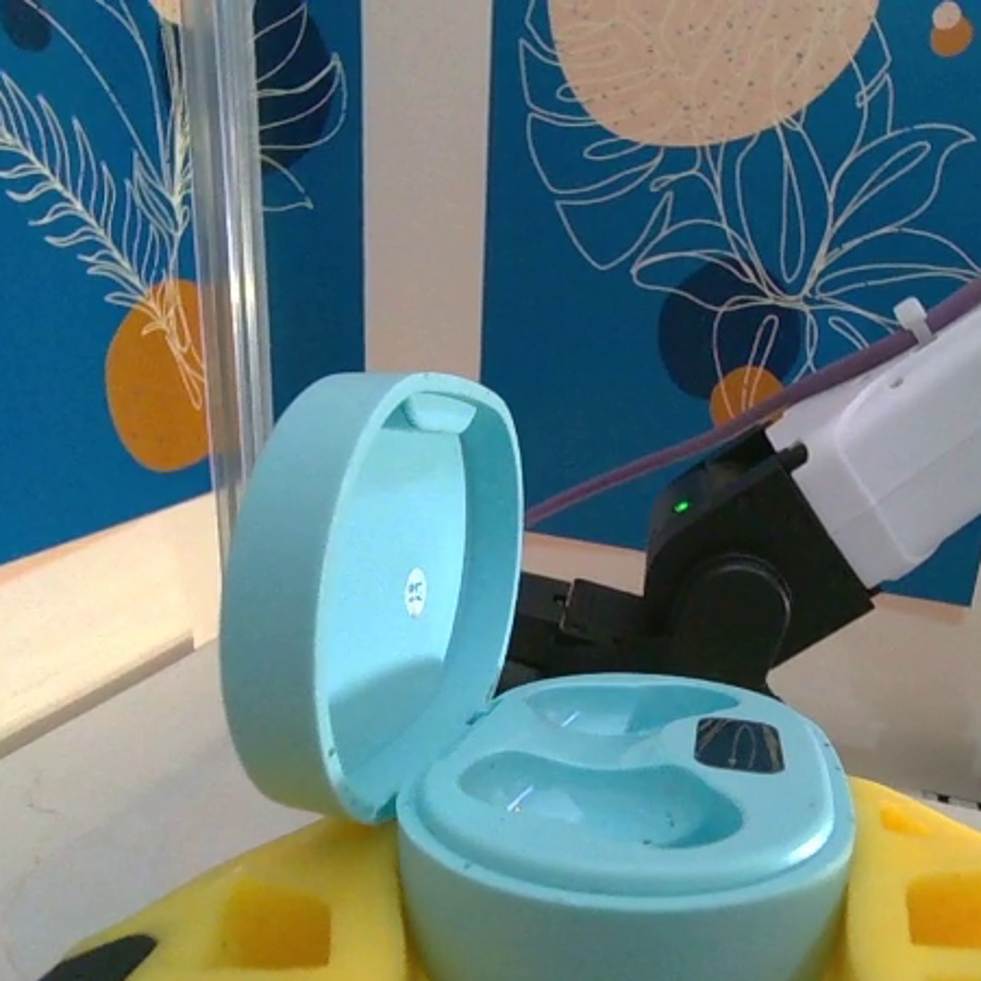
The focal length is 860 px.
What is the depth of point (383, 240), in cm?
71.7
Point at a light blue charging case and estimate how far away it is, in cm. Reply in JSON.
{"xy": [570, 871], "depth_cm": 6.7}
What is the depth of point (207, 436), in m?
0.776
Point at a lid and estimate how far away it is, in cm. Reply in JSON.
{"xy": [373, 564], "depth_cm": 9.0}
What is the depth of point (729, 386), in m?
0.666
